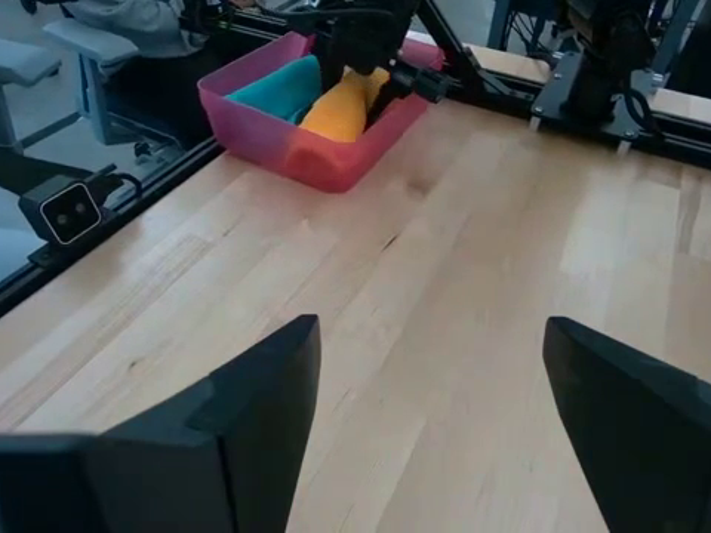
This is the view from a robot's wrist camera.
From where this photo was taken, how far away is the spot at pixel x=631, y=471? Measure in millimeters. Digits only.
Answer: 72
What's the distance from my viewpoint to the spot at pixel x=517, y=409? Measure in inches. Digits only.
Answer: 13.3
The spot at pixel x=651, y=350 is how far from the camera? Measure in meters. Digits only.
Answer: 0.372
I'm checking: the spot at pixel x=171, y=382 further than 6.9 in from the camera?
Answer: yes
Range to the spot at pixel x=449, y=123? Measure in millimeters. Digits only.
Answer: 621
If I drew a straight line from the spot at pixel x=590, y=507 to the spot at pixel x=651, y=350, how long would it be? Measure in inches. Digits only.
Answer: 5.8
